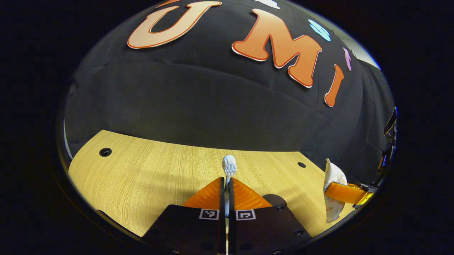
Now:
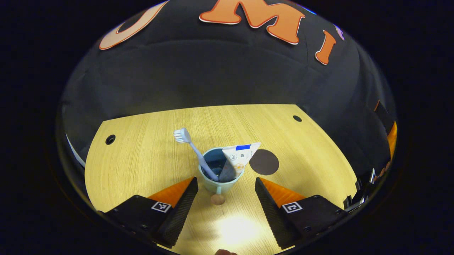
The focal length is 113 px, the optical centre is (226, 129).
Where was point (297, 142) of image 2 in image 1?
[302, 187]
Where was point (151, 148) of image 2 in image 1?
[150, 179]
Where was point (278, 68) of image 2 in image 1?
[290, 116]
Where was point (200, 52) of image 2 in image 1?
[224, 90]
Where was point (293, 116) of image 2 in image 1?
[298, 162]
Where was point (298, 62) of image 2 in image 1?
[307, 109]
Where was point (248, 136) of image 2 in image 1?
[257, 181]
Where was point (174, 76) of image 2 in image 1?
[192, 109]
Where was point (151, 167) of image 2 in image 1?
[147, 199]
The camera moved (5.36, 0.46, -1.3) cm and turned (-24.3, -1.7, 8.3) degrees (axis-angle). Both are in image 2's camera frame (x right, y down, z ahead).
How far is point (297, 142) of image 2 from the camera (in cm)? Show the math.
Match in image 1: (302, 187)
Lens distortion: too large to triangulate
Depth by eye ≈ 40.5 cm
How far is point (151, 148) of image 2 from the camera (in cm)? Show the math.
Match in image 1: (150, 179)
Lens distortion: too large to triangulate
Depth by eye ≈ 29.1 cm
